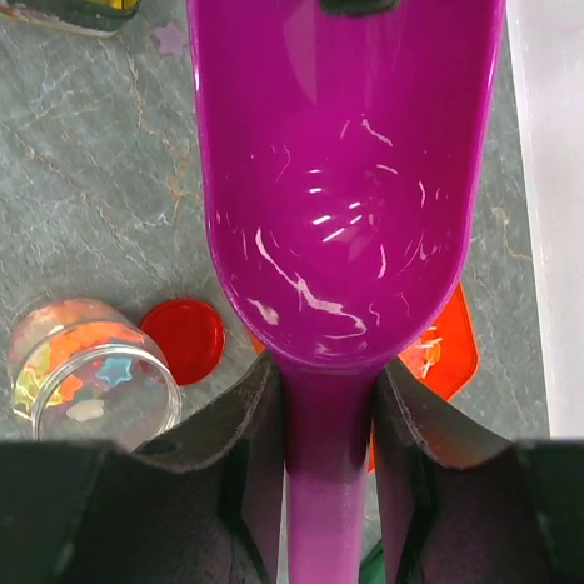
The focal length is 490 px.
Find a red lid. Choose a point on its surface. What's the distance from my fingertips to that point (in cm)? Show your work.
Where the fingertips would meet: pixel (330, 353), depth ~ 14.9 cm
Red lid: pixel (183, 340), depth ~ 36.2 cm
Forward = object depth - fingertip depth = 36.2 - 14.9 = 21.3 cm
Right of the fingertips ~ -11.2 cm
Down from the fingertips ~ 2.0 cm
Straight-line distance = sqrt(forward**2 + right**2 + down**2) = sqrt(21.3**2 + (-11.2)**2 + 2.0**2) = 24.1 cm
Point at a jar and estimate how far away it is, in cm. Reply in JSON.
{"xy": [95, 378], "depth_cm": 21.8}
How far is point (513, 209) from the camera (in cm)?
57.9
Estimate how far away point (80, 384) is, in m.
0.214
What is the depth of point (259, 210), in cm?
10.6
